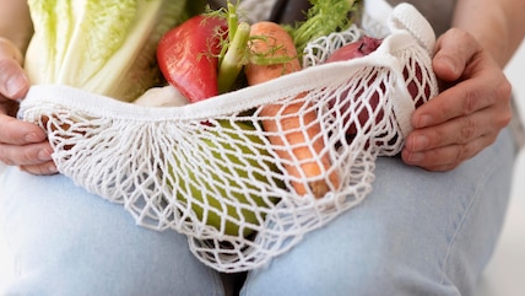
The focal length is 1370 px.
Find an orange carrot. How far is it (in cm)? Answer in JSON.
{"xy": [288, 117], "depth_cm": 108.0}
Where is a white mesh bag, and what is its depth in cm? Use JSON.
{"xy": [252, 138], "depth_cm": 109.9}
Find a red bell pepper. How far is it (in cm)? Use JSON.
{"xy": [193, 55], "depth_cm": 113.2}
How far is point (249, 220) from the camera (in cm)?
108.7
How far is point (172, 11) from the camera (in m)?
1.312
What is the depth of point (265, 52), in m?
1.129
